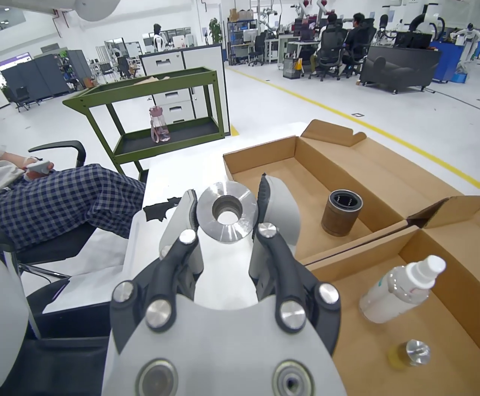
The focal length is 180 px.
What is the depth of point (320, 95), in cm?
284.2
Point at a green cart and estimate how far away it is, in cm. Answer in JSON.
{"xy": [150, 88], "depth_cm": 79.8}
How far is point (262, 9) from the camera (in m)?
4.577
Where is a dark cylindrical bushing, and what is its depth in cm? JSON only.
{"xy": [340, 213], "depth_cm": 28.4}
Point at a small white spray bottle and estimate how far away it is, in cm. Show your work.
Location: (401, 290)
Edge pixels: (393, 268), (414, 307)
Span in the image = sqrt((414 - 393)^2 + (307 - 268)^2) = 44 px
Physical span ≈ 4.2 cm
Distance = focal length * physical span / span in the image = 180 * 4.2 / 44 = 17.2 cm
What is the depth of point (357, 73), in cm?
363.0
